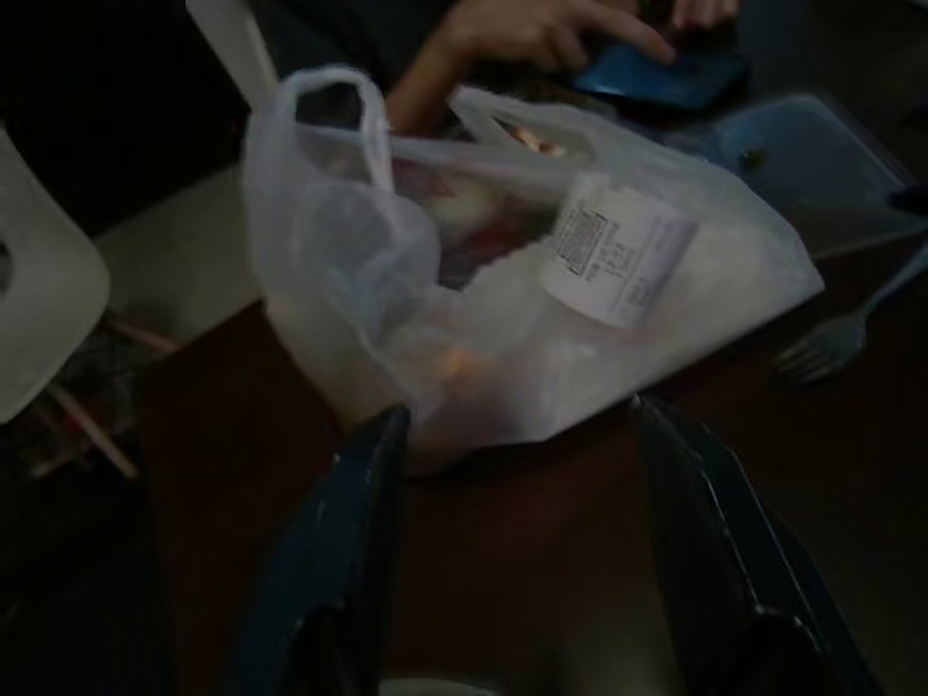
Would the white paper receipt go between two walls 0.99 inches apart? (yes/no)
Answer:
no
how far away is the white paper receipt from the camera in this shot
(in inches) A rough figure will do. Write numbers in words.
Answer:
ten inches
